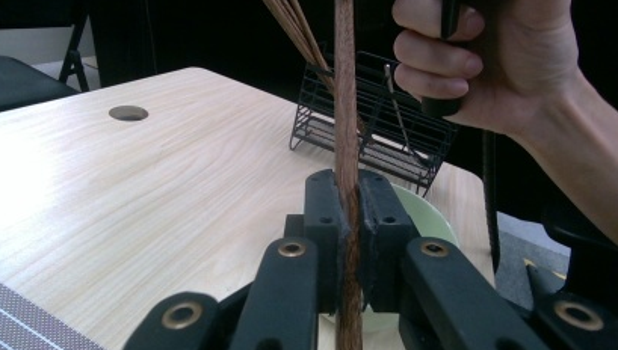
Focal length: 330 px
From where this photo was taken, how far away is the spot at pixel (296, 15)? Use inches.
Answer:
Its depth is about 15.0 in.
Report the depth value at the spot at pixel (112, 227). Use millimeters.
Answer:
296 mm, roughly.
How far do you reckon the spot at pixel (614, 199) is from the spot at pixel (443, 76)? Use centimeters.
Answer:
About 15.8 cm, straight-line.
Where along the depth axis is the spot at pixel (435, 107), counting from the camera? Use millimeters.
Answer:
It's roughly 207 mm from the lens.
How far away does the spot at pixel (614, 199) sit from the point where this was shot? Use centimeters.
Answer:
It's roughly 22.5 cm from the lens.
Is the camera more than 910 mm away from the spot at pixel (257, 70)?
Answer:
Yes
